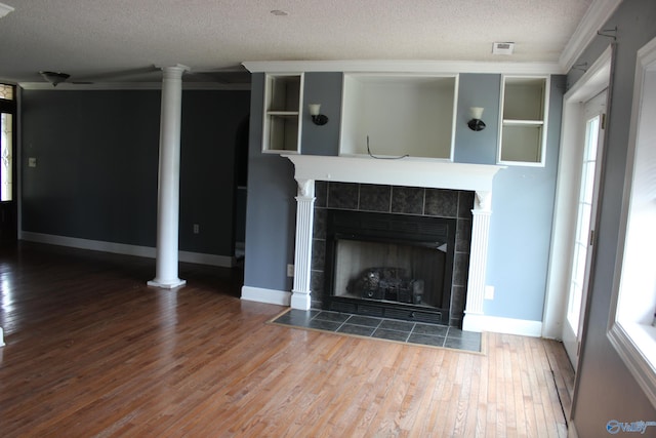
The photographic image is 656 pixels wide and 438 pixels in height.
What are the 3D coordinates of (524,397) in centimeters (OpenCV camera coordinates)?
(121, 110, 338)

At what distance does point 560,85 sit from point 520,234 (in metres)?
1.24

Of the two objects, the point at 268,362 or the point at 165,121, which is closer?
the point at 268,362

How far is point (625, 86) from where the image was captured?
2314mm

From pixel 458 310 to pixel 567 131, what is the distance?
172 cm

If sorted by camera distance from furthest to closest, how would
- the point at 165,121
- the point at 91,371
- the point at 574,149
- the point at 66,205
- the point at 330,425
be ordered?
the point at 66,205
the point at 165,121
the point at 574,149
the point at 91,371
the point at 330,425

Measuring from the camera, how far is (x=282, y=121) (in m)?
5.36

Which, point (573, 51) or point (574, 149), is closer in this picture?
point (573, 51)

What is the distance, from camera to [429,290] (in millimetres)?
4938

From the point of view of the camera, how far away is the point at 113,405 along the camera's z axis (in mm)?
2992

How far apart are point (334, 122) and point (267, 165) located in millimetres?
794

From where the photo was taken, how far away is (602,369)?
2334mm

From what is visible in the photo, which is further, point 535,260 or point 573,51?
point 535,260

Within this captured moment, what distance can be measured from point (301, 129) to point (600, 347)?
3.25 m

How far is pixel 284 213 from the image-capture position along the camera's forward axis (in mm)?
5207

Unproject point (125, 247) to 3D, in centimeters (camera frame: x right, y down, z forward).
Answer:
(-274, 39, 743)

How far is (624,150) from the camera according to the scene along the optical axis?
2262 mm

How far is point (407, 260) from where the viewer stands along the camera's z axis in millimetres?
5023

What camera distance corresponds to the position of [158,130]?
23.4 ft

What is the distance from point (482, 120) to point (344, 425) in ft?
9.10

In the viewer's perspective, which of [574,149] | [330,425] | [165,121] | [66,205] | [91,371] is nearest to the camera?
[330,425]

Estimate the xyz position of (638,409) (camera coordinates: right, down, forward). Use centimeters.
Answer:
(100, 62, 177)

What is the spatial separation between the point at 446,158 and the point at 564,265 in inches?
51.1
